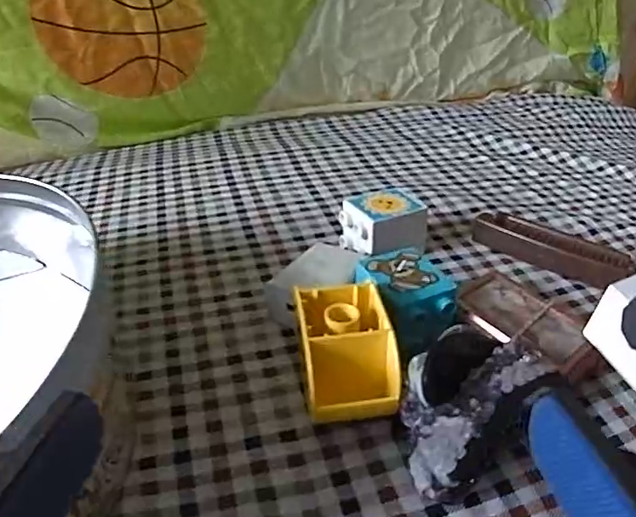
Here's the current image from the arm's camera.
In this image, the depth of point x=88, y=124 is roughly 44.6 cm.
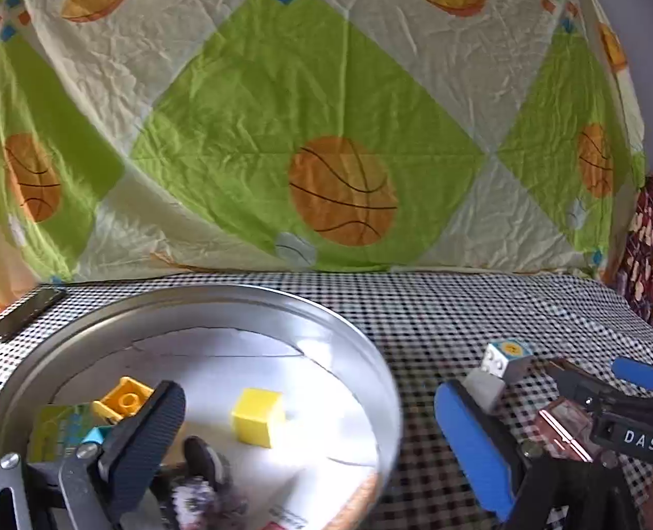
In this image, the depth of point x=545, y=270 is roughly 51.9 cm.
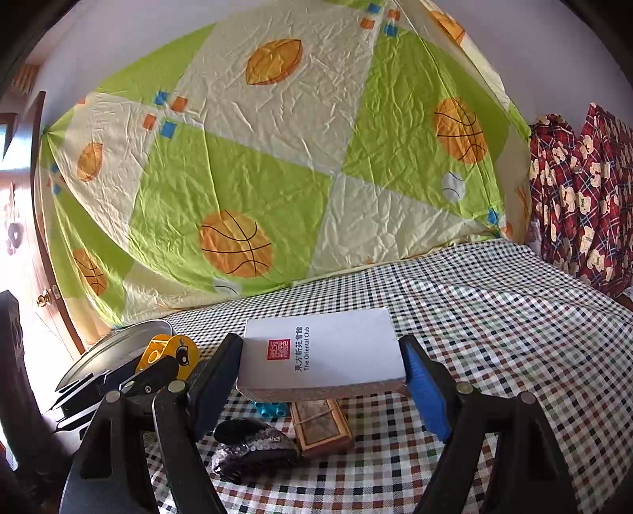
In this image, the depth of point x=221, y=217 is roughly 46.7 cm.
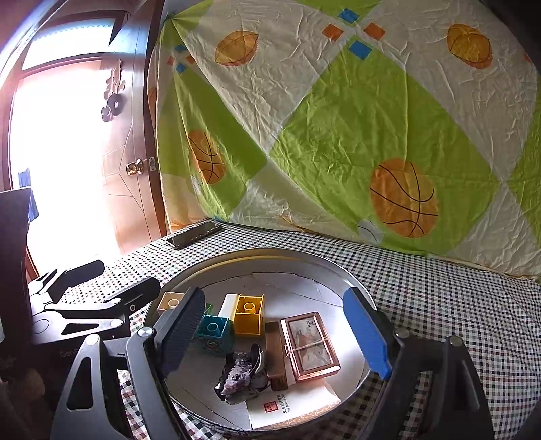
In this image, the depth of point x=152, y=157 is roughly 65.0 cm.
